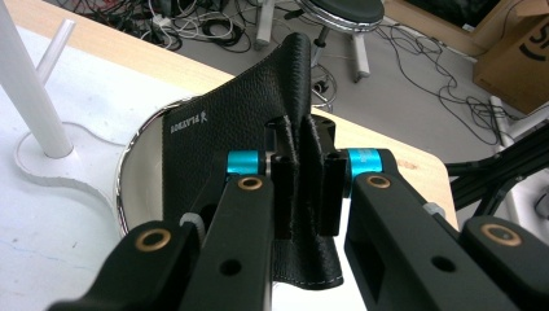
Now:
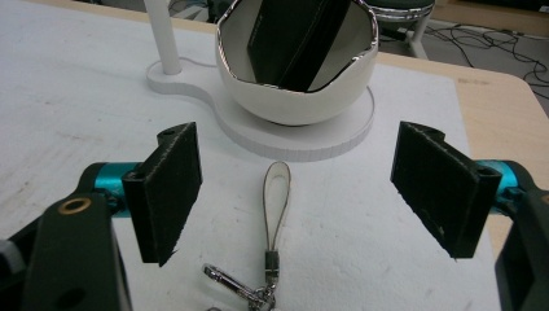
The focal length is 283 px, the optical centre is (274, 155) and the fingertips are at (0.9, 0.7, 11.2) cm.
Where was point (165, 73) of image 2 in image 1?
[45, 154]
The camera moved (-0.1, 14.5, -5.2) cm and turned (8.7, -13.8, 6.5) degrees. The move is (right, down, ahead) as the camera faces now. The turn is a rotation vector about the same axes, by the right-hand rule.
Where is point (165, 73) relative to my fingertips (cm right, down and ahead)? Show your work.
In image 1: (45, 154)
Lens distortion: small
Without the rotation = (45, 154) rotated by (-8.7, 13.8, -6.5) degrees = (142, 214)
Disparity in y = 214 - 73 = 141 px
Pixels from centre = 214 - 155 = 59 px
Depth = (focal length * move down - pixels from centre * move ahead) / disparity = (283 * 14.5 - 59 * (-5.2)) / 141 = (4103.5 - (-306.8)) / 141 = 4410.3 / 141 = 31.3 cm
Right of the camera = (x - centre x) * depth / focal length = (165 - 274) * 31.3 / 283 = -12.1 cm
Down from the camera = (y - centre y) * depth / focal length = (73 - 155) * 31.3 / 283 = -9.1 cm
Offset = (right, down, depth) - fingertips = (-12.1, -9.1, 31.3) - (0.9, 0.7, 11.2) = (-13.0, -9.8, 20.1) cm
Between the fingers? no
